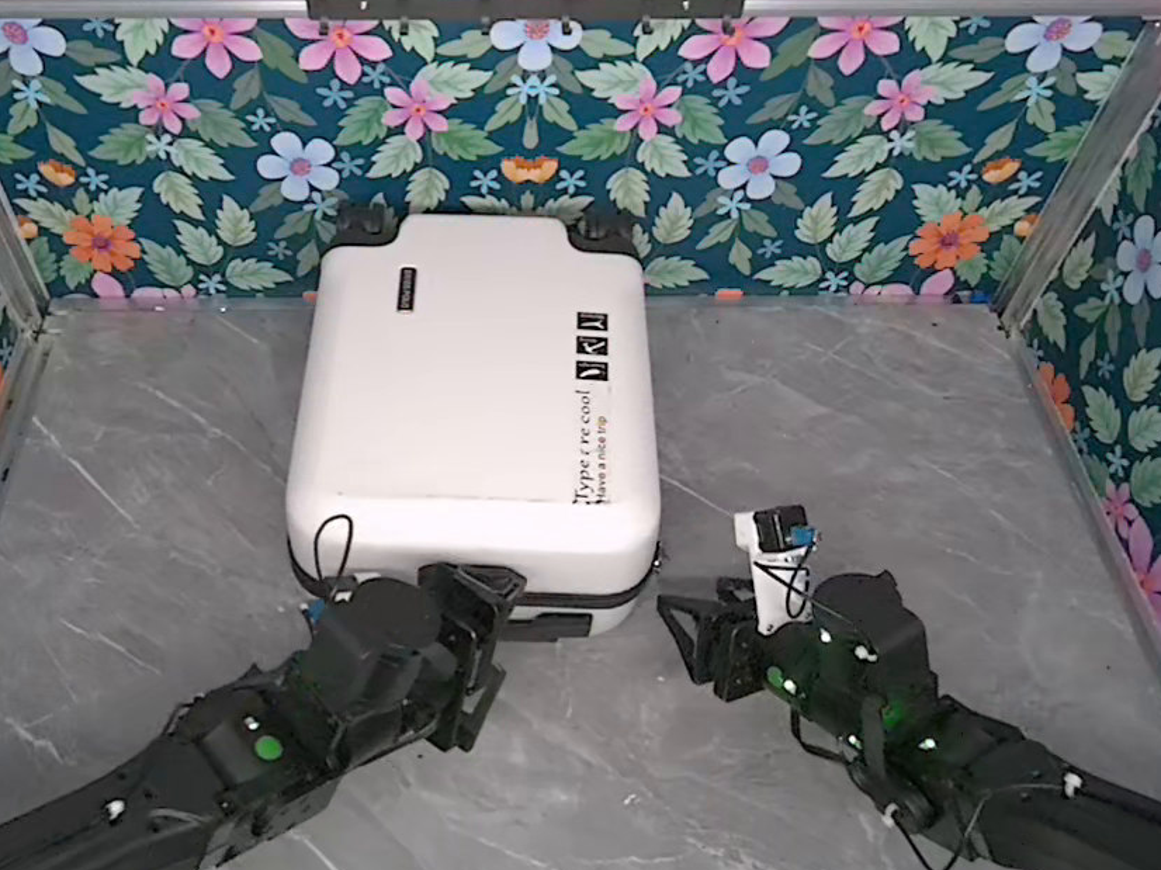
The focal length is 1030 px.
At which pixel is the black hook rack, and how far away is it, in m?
(398, 3), 0.933 m
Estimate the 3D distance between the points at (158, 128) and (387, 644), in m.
0.697
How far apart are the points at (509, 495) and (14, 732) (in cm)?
49.0
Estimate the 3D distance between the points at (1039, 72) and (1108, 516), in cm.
46.7
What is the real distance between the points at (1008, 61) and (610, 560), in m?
0.653
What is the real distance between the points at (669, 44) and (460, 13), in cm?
21.7
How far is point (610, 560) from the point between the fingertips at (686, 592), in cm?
8.7
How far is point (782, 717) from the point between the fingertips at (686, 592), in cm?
15.8
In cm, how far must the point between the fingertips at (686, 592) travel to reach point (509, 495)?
18.2
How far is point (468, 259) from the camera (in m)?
0.954
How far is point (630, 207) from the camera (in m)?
1.158
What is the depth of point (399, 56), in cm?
101.2
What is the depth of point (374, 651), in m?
0.583
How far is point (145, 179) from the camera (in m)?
1.116
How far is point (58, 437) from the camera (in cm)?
110.1
